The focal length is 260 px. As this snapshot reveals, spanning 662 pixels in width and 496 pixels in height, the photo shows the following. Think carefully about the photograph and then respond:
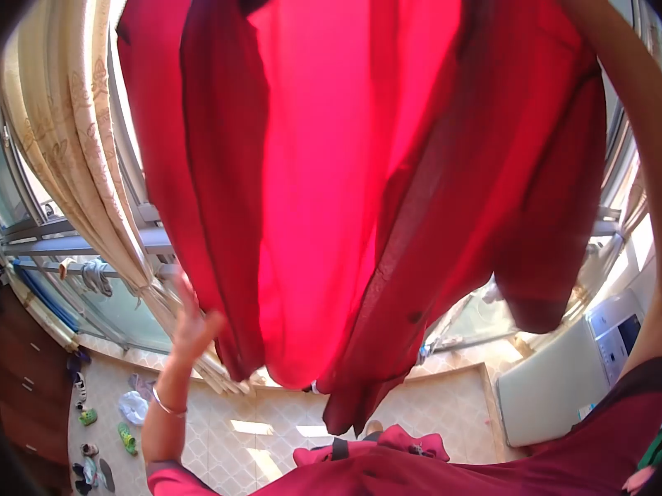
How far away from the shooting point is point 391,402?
1200 mm

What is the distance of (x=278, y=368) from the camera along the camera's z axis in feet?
1.283

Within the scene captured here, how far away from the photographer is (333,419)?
343mm

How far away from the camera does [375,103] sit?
0.148 metres

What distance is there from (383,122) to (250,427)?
1.479 m

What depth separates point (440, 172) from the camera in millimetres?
155

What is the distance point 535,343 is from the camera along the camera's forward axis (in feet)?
3.451

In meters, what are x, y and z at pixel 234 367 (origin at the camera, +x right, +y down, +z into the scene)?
(-0.166, 0.205, 0.379)

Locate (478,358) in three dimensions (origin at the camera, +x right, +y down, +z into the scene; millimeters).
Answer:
(881, 674, 1242)

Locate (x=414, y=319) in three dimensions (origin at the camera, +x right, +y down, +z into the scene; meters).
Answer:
(0.078, 0.068, 0.225)

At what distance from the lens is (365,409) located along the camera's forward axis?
0.326 meters

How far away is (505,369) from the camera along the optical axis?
1.188 metres

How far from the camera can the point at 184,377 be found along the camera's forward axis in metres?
0.270
